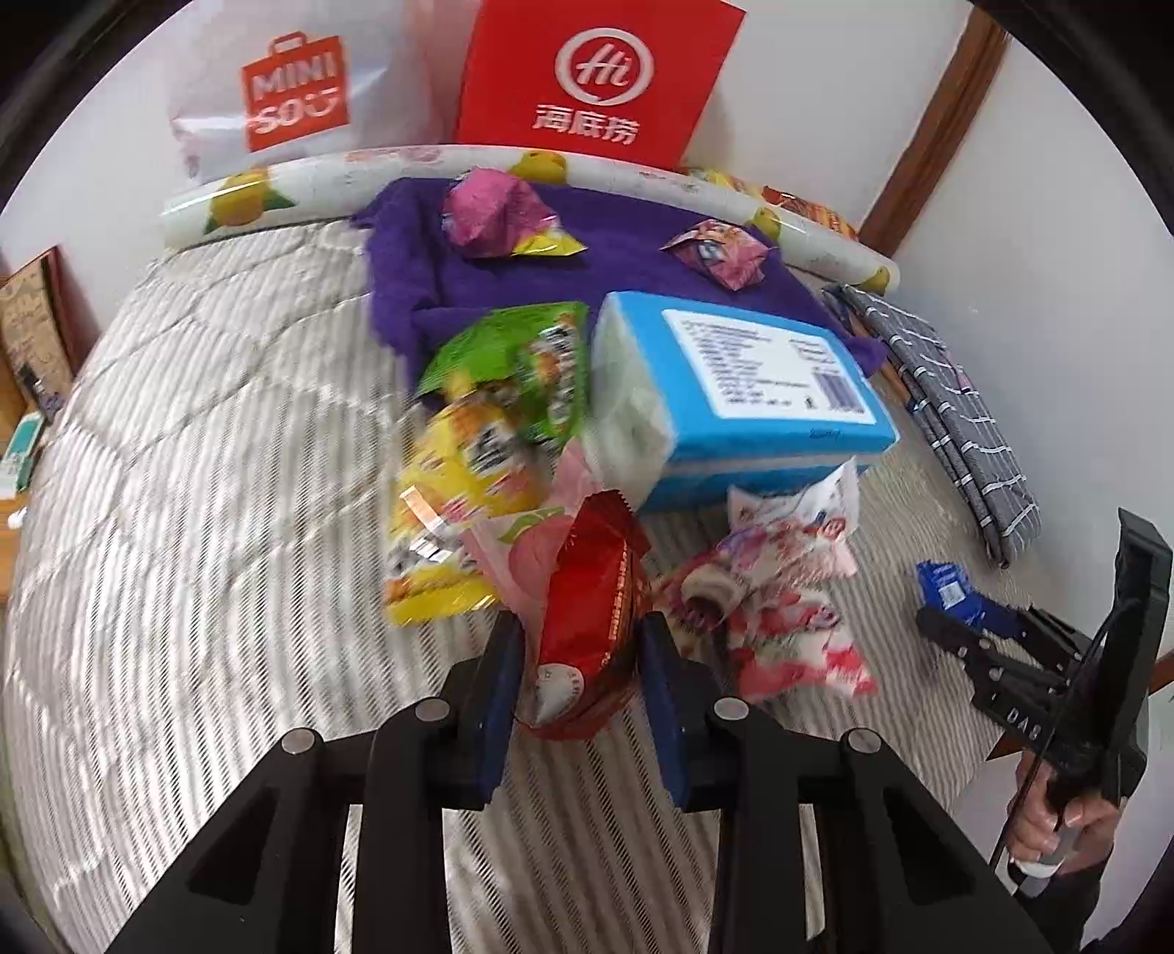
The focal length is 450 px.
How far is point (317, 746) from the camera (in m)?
0.062
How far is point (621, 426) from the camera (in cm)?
19.3
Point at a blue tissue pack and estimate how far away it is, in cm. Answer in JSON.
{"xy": [706, 398], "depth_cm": 16.5}
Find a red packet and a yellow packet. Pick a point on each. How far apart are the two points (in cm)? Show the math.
Red packet: at (596, 594), depth ≈ 11.7 cm
Yellow packet: at (467, 472), depth ≈ 13.8 cm
Offset in the image plane ≈ 5.2 cm
Depth offset = 13.8 - 11.7 = 2.1 cm
Total distance = √(offset in the image plane² + depth offset²) = √(5.2² + 2.1²) = 5.6 cm
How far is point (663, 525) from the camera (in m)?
0.200
